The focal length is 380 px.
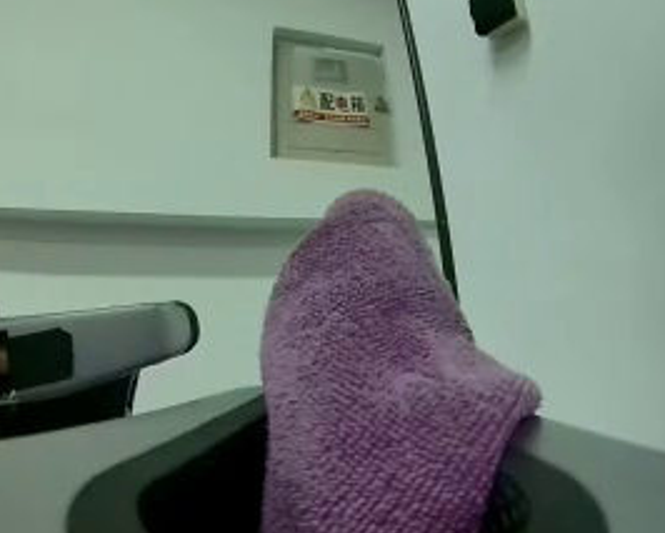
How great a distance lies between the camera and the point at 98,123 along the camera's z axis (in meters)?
0.99

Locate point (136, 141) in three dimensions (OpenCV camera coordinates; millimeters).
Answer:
(-595, -360, 1017)

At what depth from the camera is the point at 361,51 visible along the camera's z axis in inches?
53.53

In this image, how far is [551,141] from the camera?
33.2cm

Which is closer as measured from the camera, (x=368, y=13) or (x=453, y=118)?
(x=453, y=118)

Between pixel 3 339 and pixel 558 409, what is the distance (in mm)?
418

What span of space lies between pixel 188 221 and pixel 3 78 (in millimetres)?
801

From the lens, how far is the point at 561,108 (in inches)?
12.44

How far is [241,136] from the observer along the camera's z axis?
111.8 cm

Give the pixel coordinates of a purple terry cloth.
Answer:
[368, 384]

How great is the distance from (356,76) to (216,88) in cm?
54.3

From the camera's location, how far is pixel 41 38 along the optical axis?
3.109ft

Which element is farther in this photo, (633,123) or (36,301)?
(36,301)

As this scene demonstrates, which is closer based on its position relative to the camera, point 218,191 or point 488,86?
point 488,86

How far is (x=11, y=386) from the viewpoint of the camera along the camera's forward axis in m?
0.11

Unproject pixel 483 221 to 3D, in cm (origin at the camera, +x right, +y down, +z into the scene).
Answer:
(17.7, -5.0, 41.8)

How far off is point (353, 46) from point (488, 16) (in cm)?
116.5

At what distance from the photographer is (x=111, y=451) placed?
6.6 cm
